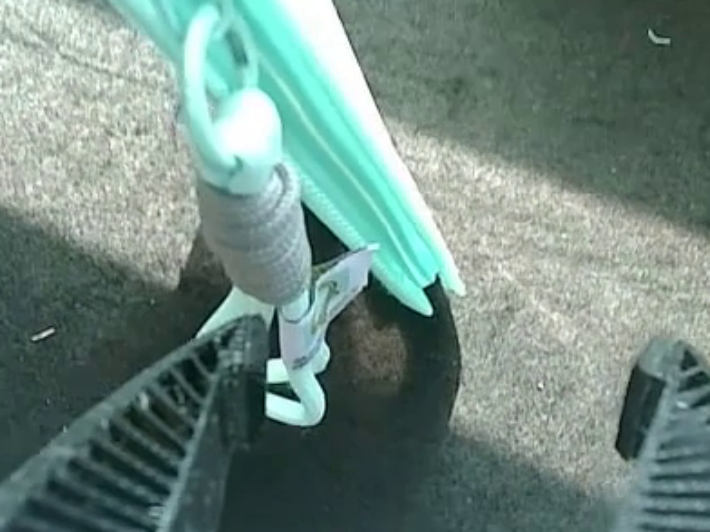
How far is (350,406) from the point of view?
0.863 ft

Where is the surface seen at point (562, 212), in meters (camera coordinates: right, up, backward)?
(0.070, 0.018, -0.286)

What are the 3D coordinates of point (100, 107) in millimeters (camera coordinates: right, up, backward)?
(-94, 58, -294)

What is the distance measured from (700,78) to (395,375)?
0.156 meters

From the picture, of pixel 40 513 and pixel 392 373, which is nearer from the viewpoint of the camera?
pixel 40 513

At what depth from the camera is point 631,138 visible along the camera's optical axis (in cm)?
29.6

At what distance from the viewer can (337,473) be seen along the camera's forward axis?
0.257 meters

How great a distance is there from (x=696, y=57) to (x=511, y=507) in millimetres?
175

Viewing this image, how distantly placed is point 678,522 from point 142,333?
20.4cm

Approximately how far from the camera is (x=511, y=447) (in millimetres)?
261

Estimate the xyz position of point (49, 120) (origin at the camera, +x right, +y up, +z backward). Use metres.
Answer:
(-0.112, 0.053, -0.292)

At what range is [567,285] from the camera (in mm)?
278

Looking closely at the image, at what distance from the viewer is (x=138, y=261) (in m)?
0.277

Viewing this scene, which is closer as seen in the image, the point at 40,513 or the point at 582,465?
the point at 40,513

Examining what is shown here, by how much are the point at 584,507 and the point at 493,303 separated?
66mm

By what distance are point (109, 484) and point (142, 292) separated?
0.184 meters

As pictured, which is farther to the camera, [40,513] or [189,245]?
[189,245]

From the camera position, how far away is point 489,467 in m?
0.259

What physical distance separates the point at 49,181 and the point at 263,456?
0.402 ft

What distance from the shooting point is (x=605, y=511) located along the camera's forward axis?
25.6cm

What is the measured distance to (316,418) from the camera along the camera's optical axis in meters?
0.257
